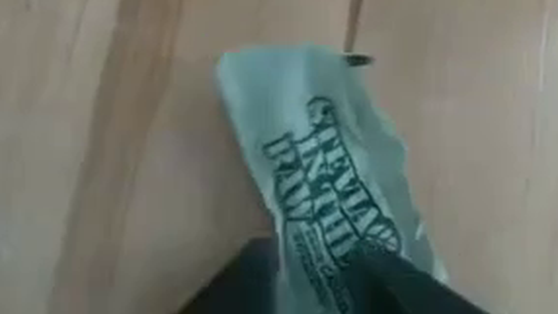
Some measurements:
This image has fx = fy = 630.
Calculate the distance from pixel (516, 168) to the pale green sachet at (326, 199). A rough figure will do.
40 mm.

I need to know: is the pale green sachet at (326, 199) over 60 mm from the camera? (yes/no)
Yes.

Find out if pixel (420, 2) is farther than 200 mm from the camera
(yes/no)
No.

